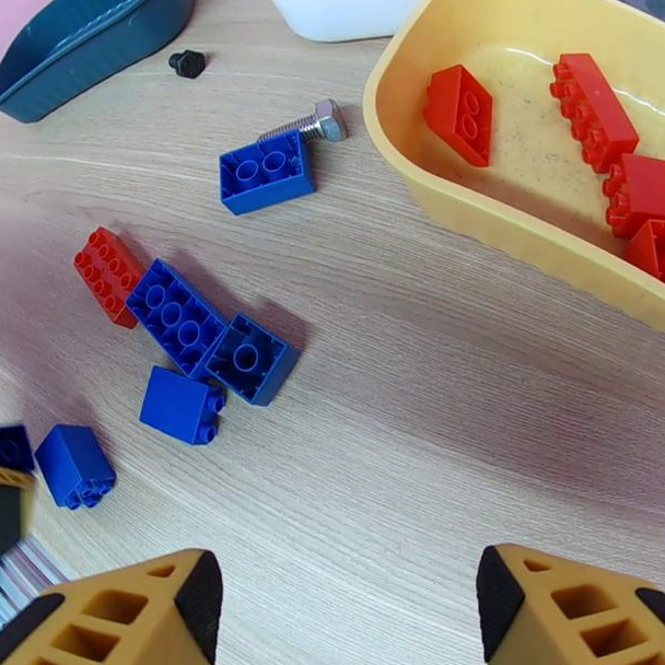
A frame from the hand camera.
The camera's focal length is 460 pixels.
alignment offset from the tool axis to the red bricks located at [646, 185] (centimeters; positive means right and up): (+14, +7)
remaining stroke from the gripper tips to the red bricks located at [646, 185] (centimeters): 12
